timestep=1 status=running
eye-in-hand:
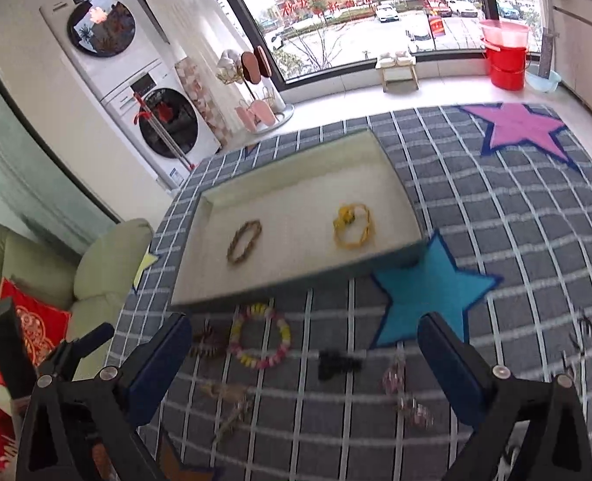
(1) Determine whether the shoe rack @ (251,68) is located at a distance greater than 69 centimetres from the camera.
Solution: Yes
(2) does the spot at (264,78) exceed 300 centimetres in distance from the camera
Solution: No
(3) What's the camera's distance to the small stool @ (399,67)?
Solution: 142.6 centimetres
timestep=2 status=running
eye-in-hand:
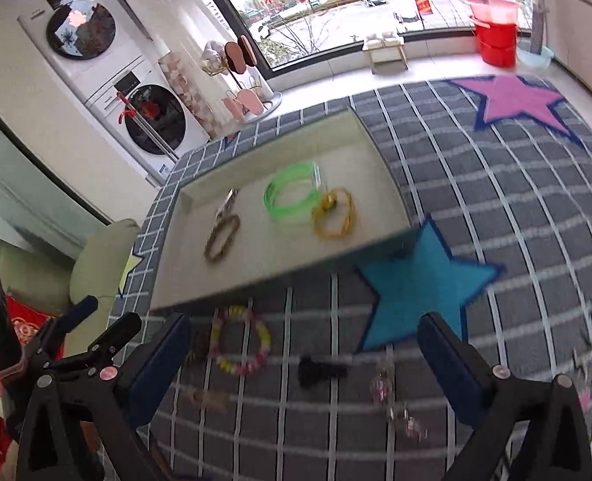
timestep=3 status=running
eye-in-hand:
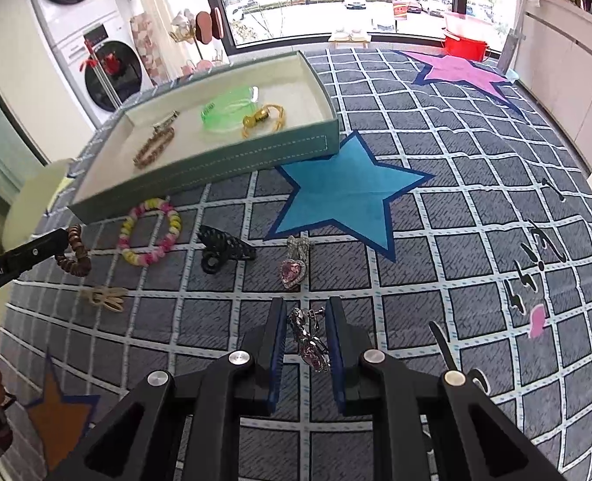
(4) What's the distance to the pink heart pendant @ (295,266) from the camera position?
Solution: 16.3 centimetres
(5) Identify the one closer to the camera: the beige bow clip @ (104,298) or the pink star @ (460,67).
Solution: The beige bow clip
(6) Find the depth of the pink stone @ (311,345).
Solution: 12.2 centimetres
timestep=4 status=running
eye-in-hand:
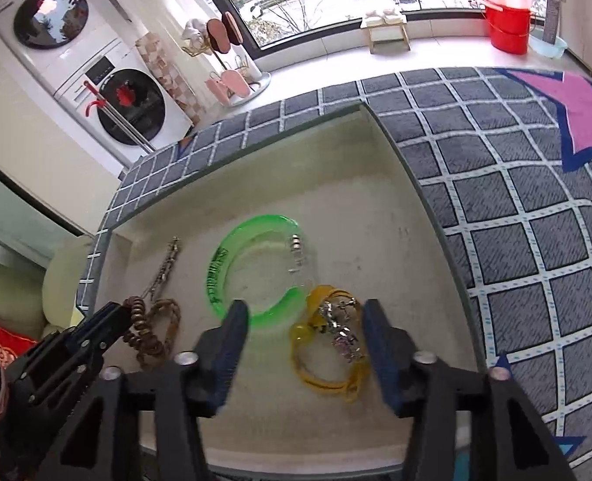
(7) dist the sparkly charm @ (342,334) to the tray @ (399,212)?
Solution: 8.2 centimetres
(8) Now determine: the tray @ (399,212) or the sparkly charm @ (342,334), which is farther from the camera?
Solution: The tray
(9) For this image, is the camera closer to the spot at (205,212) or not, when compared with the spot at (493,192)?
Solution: No
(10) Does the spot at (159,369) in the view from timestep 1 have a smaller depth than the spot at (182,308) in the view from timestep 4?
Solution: Yes
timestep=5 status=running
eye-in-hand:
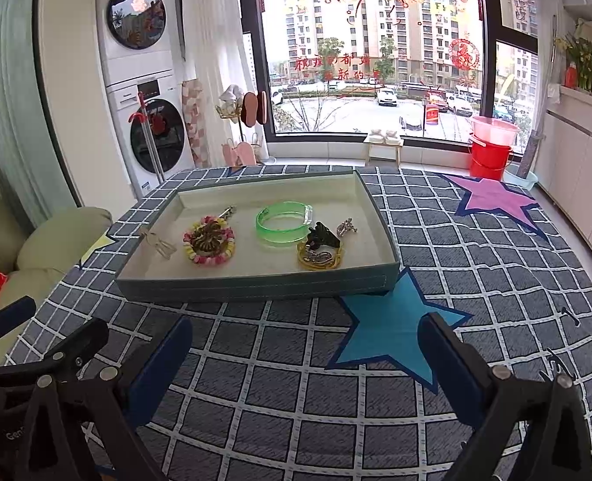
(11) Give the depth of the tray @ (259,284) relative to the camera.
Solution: 23.3 centimetres
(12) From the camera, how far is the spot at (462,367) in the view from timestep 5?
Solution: 6.5 centimetres
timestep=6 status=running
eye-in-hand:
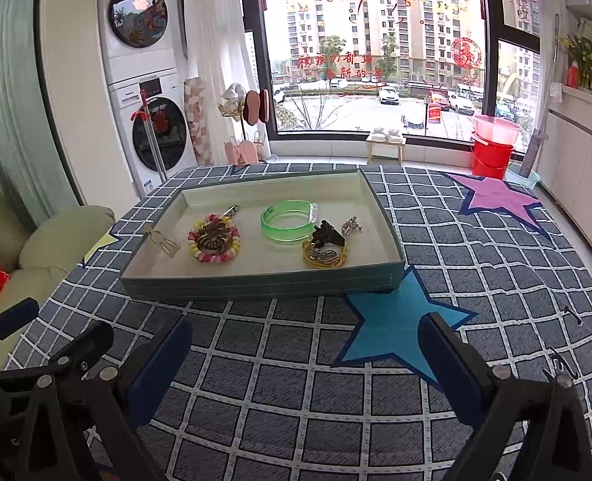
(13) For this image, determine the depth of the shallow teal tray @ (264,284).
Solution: 23.4 centimetres
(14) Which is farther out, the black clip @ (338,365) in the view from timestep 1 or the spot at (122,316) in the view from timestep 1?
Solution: The spot at (122,316) in the view from timestep 1
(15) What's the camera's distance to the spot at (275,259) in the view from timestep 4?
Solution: 17.6 centimetres
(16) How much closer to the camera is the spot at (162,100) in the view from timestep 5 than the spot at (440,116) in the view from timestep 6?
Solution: 23.7 centimetres
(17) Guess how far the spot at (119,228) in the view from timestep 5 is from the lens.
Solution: 39.3 centimetres
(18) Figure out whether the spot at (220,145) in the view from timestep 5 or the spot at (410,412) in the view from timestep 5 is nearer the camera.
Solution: The spot at (410,412) in the view from timestep 5
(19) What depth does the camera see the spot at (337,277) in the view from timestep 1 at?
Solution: 24.8 centimetres
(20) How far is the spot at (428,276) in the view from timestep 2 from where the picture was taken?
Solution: 19.6 centimetres
